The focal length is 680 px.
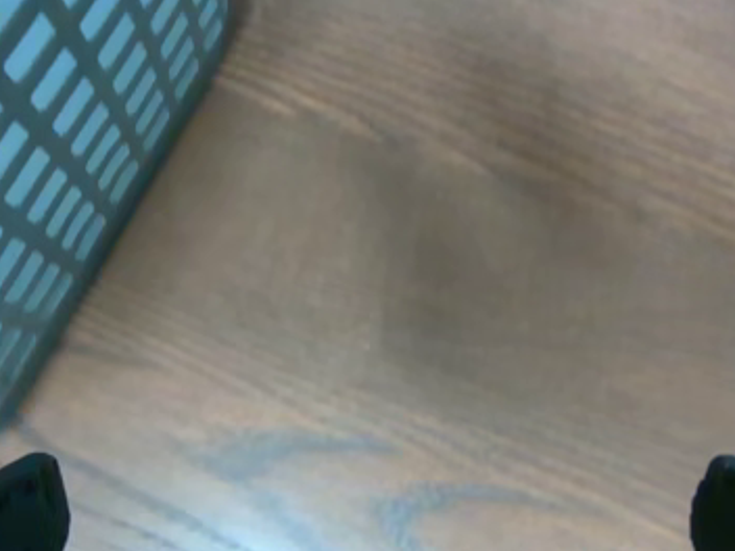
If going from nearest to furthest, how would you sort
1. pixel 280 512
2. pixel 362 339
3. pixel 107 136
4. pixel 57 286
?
pixel 107 136 < pixel 57 286 < pixel 280 512 < pixel 362 339

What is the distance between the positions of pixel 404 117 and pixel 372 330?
0.469ft

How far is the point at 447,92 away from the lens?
44.9 cm

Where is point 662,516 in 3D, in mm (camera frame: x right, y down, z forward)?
(165, 135, 379)

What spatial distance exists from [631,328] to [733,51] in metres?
0.21

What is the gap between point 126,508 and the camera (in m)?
0.38

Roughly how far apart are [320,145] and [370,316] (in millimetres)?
117

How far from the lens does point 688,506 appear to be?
38.1 cm

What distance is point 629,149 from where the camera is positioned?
1.437ft

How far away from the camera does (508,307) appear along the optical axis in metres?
0.41

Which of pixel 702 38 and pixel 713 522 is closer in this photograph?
pixel 713 522

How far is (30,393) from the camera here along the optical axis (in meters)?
0.39

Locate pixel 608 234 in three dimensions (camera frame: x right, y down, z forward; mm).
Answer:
(151, -26, 423)

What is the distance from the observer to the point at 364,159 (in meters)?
0.44

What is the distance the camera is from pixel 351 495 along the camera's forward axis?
38.2 centimetres

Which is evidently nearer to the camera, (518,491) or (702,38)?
(518,491)

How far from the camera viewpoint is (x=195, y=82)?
1.350ft

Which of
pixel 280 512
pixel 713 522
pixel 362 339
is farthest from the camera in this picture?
pixel 362 339

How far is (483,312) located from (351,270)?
83mm

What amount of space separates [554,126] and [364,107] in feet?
0.41

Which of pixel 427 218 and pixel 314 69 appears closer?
pixel 427 218

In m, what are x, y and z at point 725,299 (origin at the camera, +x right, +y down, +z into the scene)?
(0.219, 0.015, 0.411)

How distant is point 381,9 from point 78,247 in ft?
0.85
